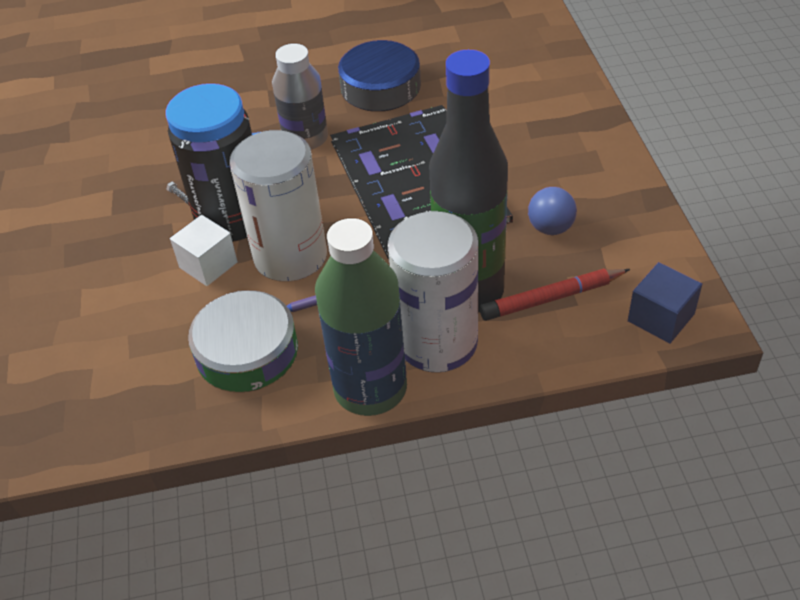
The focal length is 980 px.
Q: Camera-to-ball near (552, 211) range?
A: It's roughly 85.3 centimeters from the lens.
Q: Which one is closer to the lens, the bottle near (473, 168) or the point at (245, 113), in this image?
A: The nearer one is the bottle near (473, 168).
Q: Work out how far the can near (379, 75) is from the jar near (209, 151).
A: Around 25.3 centimeters.
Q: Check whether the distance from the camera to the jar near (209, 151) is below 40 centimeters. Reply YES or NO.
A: NO
